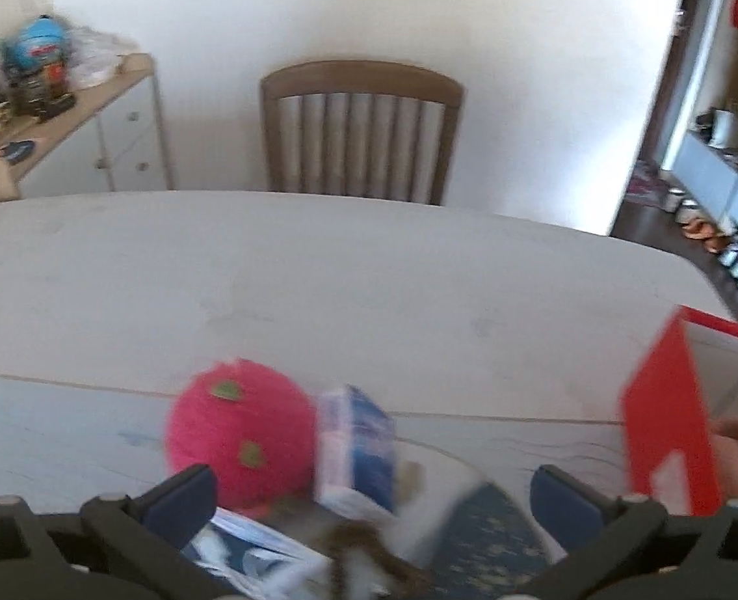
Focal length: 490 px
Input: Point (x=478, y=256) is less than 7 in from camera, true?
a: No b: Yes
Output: a
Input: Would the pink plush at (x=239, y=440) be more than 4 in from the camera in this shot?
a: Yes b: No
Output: a
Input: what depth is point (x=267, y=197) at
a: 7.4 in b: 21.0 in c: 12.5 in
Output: b
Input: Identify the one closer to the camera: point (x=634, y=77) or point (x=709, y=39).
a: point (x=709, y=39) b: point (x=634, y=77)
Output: b
